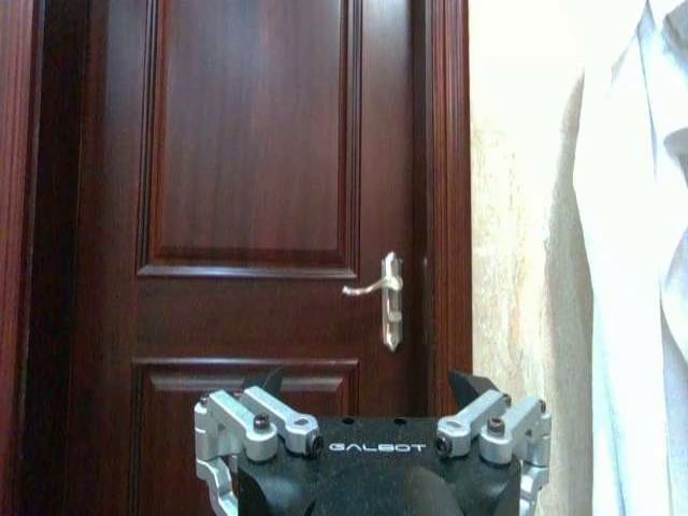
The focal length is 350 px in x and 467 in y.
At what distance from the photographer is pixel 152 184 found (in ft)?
2.31

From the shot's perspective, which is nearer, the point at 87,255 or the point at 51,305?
the point at 51,305

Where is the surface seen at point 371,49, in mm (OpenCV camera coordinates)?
(49, -338, 748)

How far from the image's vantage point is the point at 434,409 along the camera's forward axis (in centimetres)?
60.4

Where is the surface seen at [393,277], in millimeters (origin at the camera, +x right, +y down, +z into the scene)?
(91, 27, 706)

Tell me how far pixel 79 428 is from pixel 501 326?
2.660 feet

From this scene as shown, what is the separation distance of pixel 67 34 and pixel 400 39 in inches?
25.91

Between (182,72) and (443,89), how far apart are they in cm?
53.1

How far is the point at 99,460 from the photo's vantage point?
2.184 feet

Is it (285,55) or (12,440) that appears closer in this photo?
(12,440)

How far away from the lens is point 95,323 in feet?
2.23

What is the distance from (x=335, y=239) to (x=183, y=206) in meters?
0.31

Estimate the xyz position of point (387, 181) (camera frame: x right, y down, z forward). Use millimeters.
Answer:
(81, -124, 731)

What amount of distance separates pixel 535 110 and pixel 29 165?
0.90 meters

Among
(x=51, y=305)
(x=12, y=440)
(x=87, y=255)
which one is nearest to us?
(x=12, y=440)

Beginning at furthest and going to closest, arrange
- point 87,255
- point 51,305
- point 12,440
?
1. point 87,255
2. point 51,305
3. point 12,440

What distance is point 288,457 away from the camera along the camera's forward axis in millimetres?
129

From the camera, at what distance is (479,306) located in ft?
2.06

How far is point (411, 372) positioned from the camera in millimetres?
698

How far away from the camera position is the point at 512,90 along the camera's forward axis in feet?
2.16

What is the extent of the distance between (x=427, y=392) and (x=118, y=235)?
2.111ft

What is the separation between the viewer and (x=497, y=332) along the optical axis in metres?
0.63
